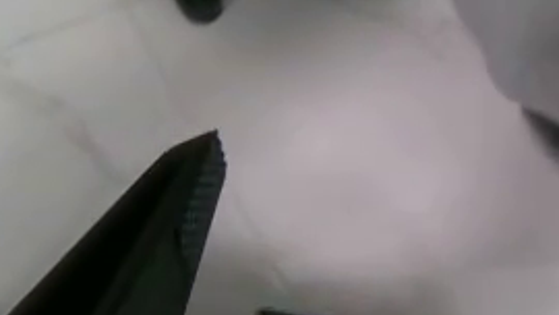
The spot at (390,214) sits 70.0 cm from the camera.
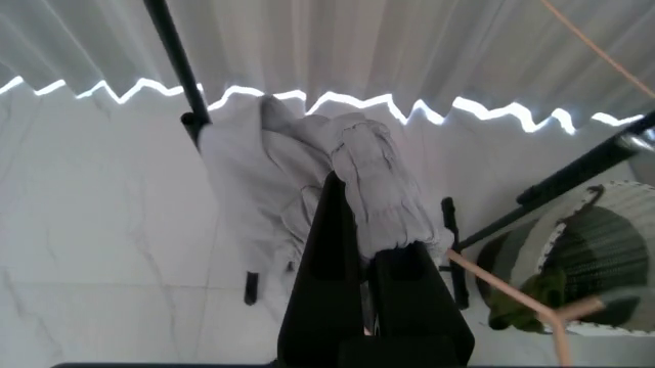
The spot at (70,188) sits 121.5 cm from the camera.
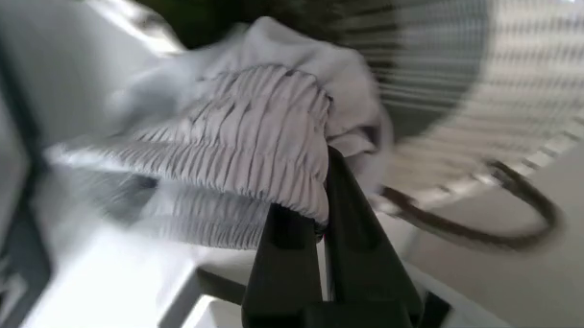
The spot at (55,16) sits 45.7 cm from the camera.
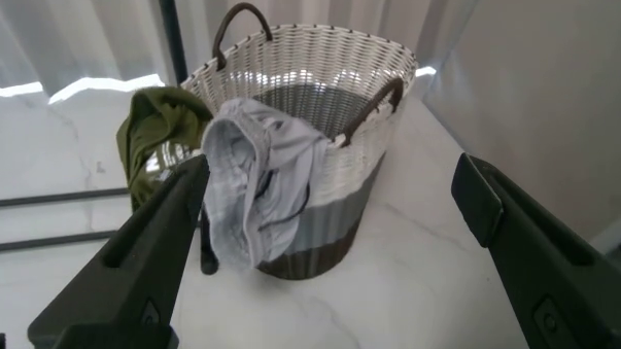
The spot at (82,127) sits 110.8 cm from the camera.
